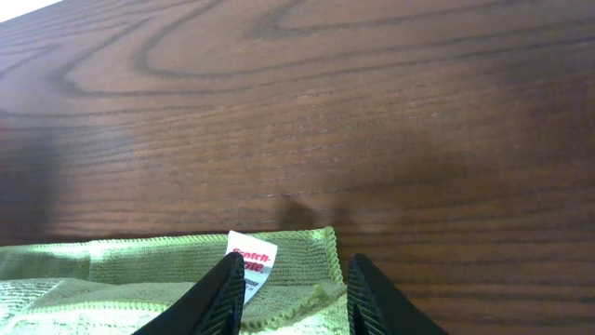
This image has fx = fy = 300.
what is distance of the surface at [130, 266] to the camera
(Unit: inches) around 6.7 inches
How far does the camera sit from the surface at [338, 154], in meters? around 0.154 meters
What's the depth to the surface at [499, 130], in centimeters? around 13.3 centimeters
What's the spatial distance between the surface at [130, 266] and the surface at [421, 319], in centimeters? around 16.5 centimeters
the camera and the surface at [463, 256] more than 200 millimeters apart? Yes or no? no
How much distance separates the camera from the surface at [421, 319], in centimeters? around 5.8 centimeters
